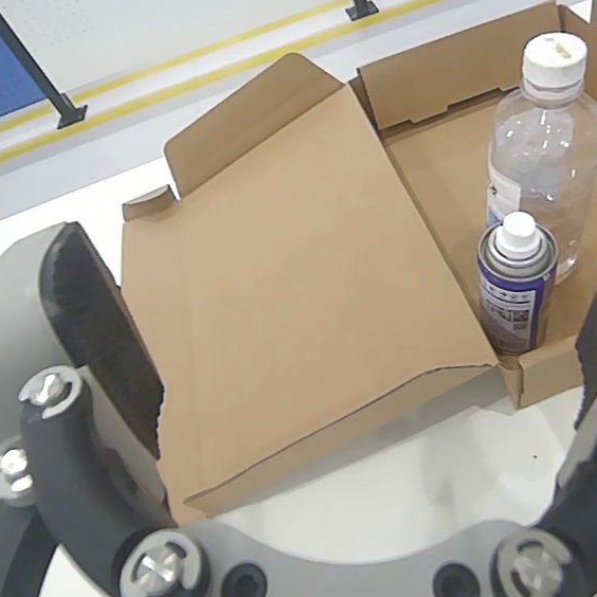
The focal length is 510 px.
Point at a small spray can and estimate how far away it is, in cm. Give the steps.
Position in the image: (517, 253)
Edges: (480, 283), (553, 283)
Span in the image = 553 - 480 = 73 px
Actual span ≈ 4.0 cm
Distance from the camera = focal length · actual span / span in the image = 510 · 4.0 / 73 = 27.9 cm
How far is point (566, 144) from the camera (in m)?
0.273
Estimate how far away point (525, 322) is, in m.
0.310
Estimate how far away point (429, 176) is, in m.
0.465
